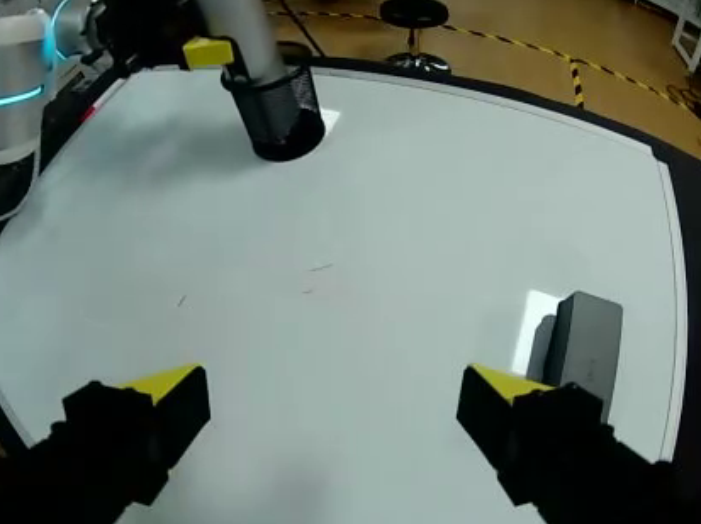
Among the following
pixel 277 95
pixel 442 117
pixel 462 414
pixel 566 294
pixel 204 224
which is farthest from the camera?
pixel 442 117

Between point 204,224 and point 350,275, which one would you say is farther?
point 204,224

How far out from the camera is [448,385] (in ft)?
0.777

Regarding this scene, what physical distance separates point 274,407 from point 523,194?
0.925 feet

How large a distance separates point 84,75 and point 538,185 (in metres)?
2.238

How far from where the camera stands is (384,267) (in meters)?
0.286

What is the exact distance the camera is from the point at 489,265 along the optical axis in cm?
27.6

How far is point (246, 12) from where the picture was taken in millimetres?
222

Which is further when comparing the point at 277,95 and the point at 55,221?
the point at 55,221

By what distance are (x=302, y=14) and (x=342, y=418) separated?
2749 millimetres

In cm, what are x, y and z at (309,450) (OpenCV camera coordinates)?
(-2.7, 13.3, 22.5)

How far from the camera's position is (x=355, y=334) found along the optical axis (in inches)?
10.35

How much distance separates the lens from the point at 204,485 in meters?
0.215

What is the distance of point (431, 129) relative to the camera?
35.5cm

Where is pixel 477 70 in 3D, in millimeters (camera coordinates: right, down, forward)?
(688, -993, 1604)

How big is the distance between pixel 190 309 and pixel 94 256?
160mm

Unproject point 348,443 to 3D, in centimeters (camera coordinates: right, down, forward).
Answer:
(0.0, 12.6, 22.5)

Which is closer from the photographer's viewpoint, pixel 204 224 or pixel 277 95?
pixel 277 95

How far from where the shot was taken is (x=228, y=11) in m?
0.214

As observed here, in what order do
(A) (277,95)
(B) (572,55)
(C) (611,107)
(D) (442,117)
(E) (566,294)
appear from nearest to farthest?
1. (E) (566,294)
2. (A) (277,95)
3. (D) (442,117)
4. (C) (611,107)
5. (B) (572,55)

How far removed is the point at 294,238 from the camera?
1.013 ft

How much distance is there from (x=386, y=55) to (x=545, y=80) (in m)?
0.901

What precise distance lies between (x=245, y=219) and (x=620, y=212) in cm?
37.3
